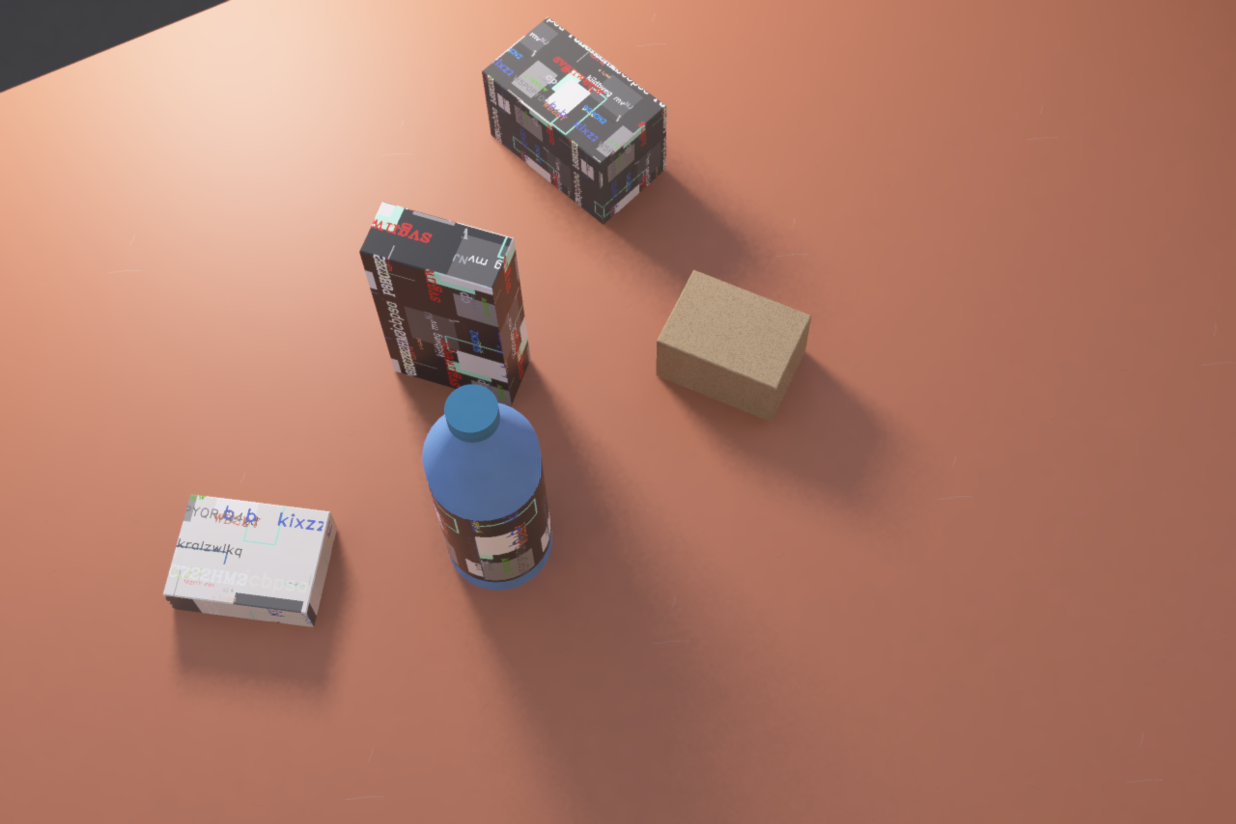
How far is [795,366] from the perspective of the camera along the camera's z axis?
113.8cm

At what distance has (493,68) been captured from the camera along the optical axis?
1.176 m

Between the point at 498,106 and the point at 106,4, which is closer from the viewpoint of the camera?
the point at 498,106

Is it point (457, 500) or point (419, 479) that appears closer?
point (457, 500)

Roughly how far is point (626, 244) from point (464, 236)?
0.678 feet

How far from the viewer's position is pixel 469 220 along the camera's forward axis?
3.979ft

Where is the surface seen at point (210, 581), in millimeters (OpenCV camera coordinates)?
(-259, 108, 1063)

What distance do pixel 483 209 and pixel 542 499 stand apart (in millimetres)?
288

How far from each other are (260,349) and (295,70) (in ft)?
0.795

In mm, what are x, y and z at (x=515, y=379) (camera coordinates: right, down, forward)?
(-70, -22, 1132)

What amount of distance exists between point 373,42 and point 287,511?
1.328 ft

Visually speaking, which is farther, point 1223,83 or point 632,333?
point 1223,83

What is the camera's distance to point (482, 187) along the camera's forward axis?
1.225 m

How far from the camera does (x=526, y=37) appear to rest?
3.899 feet

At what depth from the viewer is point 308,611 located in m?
1.057

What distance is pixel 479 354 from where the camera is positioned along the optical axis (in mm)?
1090

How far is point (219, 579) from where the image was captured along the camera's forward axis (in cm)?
106.3
